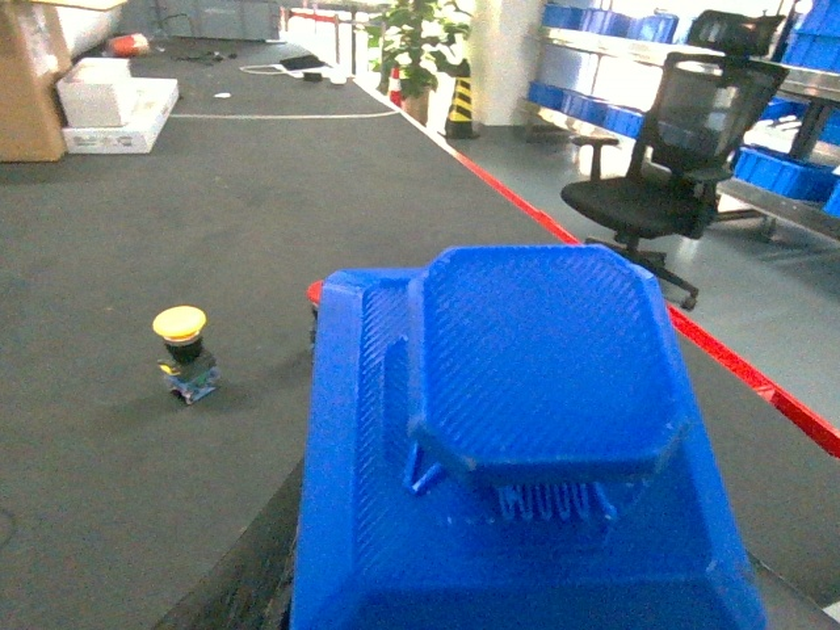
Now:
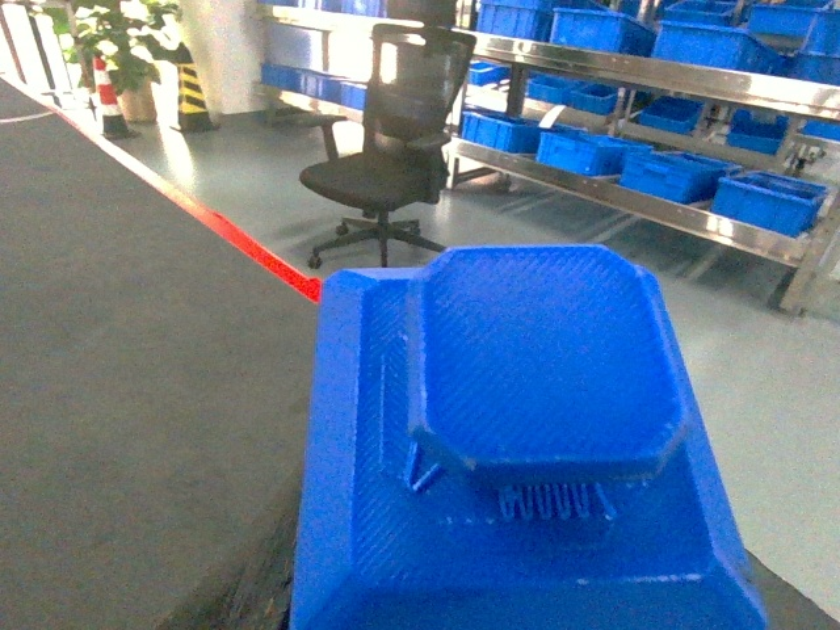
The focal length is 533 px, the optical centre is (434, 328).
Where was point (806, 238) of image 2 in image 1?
out of view
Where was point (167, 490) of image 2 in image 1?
hidden
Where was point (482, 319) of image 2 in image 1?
moved
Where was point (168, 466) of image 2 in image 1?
hidden
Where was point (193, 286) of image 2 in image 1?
hidden
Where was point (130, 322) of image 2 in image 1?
hidden
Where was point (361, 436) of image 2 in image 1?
moved
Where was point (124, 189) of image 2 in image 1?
[463, 183]
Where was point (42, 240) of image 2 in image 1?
[413, 215]
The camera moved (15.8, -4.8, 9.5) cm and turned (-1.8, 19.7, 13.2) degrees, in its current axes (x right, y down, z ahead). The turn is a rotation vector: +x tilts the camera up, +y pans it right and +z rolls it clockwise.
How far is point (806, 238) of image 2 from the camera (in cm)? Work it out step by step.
In image 1: out of view, so can't triangulate
Depth ≈ 220.8 cm
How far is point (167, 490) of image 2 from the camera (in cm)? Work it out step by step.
In image 1: hidden, so can't triangulate
Depth ≈ 38.2 cm
